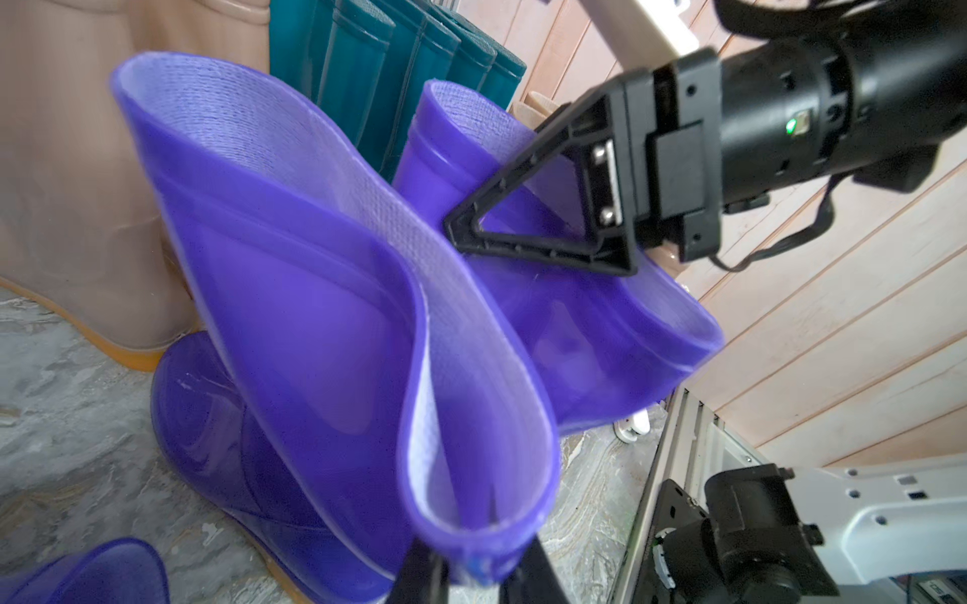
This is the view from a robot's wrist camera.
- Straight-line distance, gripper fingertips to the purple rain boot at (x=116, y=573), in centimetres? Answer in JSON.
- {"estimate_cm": 12.0}
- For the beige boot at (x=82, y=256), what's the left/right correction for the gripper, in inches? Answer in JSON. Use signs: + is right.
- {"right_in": -9.9}
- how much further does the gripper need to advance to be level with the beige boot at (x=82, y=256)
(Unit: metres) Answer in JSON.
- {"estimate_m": 0.145}
